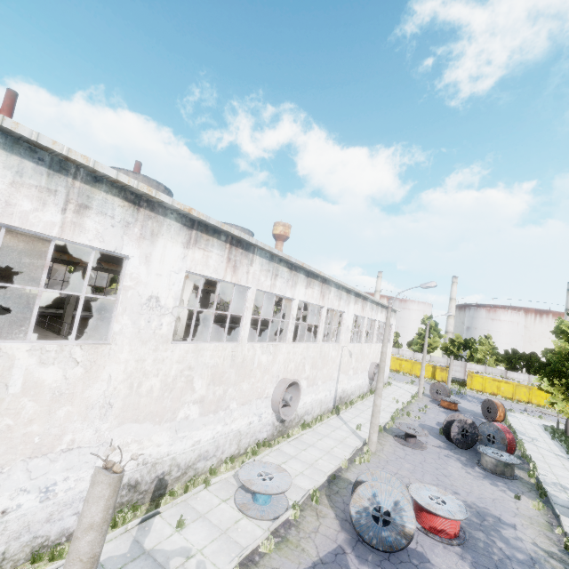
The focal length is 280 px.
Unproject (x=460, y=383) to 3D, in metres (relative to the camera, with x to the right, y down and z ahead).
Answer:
(29.49, 16.65, 47.78)

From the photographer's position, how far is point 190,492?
1034 cm

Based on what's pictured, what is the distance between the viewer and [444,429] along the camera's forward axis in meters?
20.2

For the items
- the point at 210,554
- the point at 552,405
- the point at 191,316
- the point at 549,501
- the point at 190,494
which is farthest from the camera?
the point at 191,316

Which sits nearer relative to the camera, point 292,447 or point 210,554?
point 210,554

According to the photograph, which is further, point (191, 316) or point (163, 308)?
point (191, 316)

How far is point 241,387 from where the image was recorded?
43.5ft

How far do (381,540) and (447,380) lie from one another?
4174 centimetres

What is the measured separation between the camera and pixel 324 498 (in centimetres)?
1155

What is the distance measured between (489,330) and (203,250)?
283ft

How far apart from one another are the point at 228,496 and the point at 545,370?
81.7 ft

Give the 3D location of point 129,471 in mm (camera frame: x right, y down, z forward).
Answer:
(-4942, 5961, 9062)

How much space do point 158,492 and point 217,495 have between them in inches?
82.3

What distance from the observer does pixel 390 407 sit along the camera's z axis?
26.8 metres

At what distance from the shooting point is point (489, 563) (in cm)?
956

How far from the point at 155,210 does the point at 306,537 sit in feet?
38.4

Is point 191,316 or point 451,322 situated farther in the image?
point 451,322

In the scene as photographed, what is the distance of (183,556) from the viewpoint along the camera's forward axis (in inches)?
310

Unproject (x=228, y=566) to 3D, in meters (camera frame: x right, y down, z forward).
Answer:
(-1.50, 7.62, 7.68)

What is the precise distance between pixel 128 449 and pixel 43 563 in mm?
2792

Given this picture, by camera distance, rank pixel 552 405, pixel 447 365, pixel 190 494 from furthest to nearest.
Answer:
pixel 447 365, pixel 552 405, pixel 190 494

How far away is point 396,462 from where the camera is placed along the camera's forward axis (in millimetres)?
15734

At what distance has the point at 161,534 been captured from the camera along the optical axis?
8.51m
